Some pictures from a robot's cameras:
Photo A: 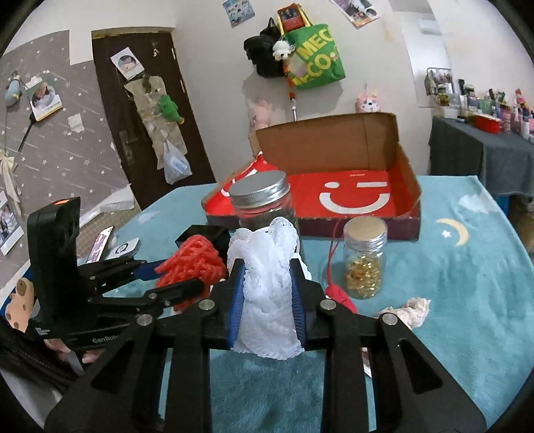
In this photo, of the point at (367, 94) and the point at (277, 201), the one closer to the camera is the point at (277, 201).
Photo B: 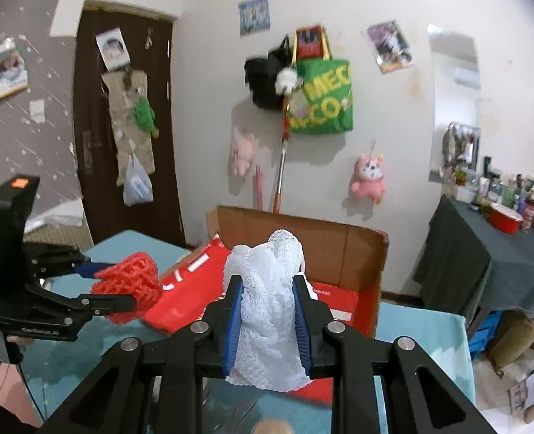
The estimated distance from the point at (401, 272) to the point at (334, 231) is 44.4 inches.
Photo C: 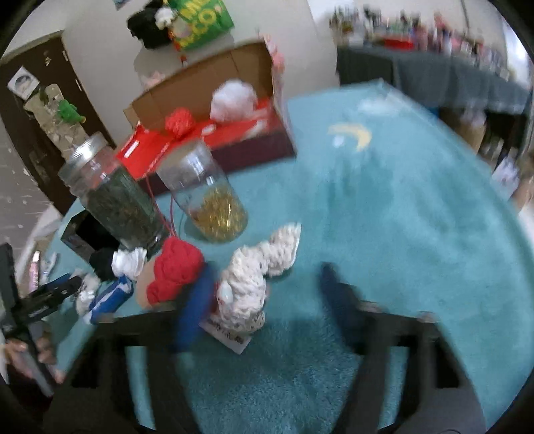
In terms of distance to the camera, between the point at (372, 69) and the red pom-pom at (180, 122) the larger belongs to the point at (372, 69).
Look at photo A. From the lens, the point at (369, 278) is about 6.7 inches away.
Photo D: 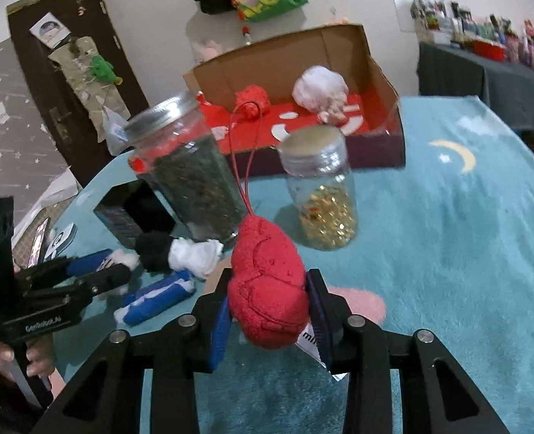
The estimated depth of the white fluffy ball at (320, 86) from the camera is 12.5 inches.
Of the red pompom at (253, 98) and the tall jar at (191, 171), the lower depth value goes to the tall jar.
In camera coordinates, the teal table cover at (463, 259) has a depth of 4.6 inches.
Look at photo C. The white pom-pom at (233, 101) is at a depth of 12.7 inches.
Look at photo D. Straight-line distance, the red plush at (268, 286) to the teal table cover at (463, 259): 5.3 inches.
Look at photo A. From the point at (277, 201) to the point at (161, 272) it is 5.0 inches.
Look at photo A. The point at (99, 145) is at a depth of 36.2 inches.
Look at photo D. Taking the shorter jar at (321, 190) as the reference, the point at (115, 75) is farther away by 40.9 inches.
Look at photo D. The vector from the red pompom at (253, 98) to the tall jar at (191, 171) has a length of 11.6 inches.
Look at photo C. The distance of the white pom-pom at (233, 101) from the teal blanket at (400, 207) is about 12.4 inches.
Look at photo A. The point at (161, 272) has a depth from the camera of 6.8 inches.
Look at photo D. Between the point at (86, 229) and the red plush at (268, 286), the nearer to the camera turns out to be the red plush at (268, 286).
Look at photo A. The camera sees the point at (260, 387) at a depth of 5.1 inches.
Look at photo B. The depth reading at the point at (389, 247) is 48.1 inches.
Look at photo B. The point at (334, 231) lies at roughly 16.0 inches from the camera.
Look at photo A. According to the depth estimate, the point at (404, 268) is 7.6 inches from the camera.
